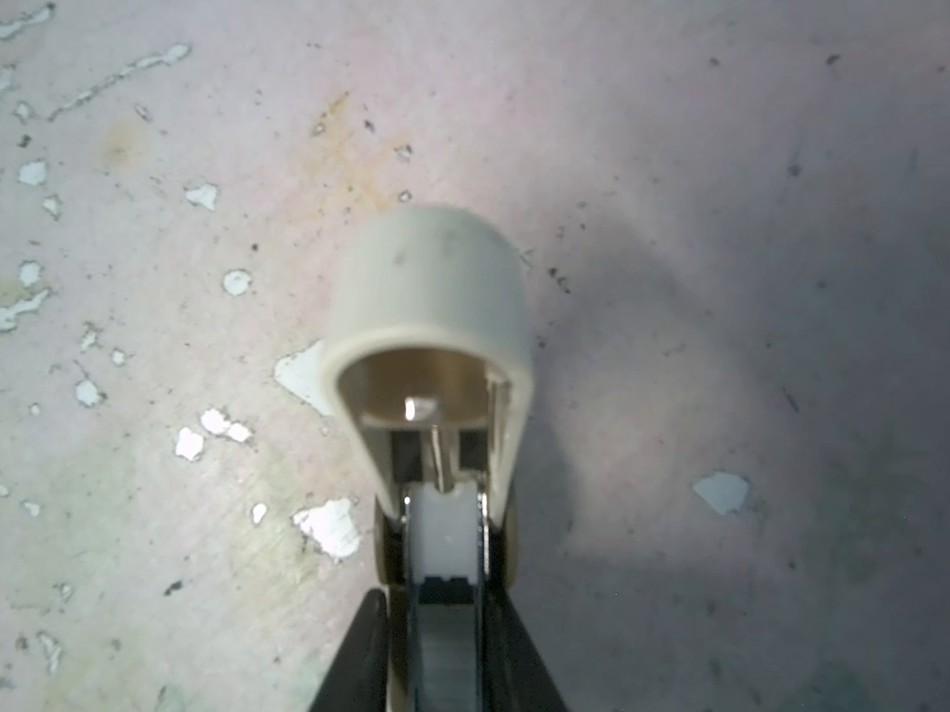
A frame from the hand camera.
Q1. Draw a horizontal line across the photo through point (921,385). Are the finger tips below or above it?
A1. In the photo, the finger tips are below point (921,385).

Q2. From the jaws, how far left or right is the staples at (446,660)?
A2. The side-to-side move that centers the gripper on the staples at (446,660) is 5 mm to the right.

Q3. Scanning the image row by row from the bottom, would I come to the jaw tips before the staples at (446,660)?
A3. No.

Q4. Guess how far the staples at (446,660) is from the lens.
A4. The staples at (446,660) has a depth from the camera of 84 mm.

